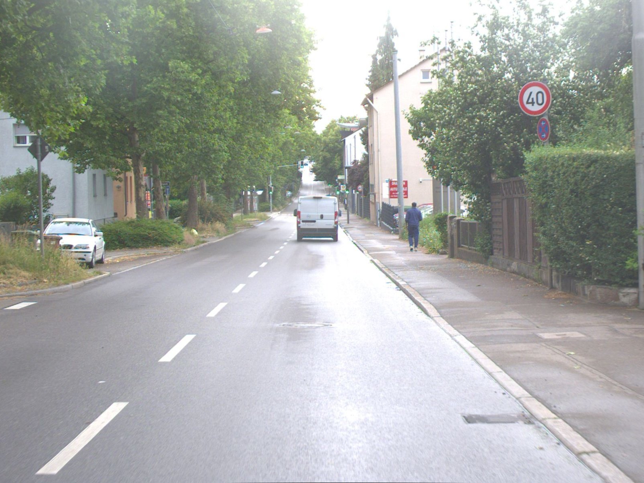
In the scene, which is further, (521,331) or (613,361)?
(521,331)

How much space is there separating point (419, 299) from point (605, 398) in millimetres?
13110

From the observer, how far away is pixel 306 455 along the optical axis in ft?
29.1

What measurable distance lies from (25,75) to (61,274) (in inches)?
199

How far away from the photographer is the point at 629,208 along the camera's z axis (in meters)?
19.7

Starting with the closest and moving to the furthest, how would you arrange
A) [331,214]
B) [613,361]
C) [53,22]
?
1. [613,361]
2. [53,22]
3. [331,214]

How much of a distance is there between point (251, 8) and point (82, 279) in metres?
23.8

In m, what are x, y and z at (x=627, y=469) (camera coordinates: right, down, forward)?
(1.83, 1.36, 8.25)

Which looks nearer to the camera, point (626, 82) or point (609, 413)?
point (609, 413)

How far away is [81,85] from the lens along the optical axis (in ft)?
104

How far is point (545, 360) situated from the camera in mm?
14151

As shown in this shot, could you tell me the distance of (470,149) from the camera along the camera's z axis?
1312 inches

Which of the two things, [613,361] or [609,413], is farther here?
[613,361]

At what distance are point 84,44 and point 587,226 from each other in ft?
44.1

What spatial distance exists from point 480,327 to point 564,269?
6.05m

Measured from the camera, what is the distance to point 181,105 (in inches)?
1955

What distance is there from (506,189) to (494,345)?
16945 mm

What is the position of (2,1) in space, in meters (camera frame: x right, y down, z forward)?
(-4.86, -3.62, 21.01)

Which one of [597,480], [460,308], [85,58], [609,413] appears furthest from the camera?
[85,58]

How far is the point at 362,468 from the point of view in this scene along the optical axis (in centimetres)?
842

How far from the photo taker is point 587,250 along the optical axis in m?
21.1

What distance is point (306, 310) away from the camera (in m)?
21.5

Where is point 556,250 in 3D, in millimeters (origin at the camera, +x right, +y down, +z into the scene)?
(3959, 154, 23257)
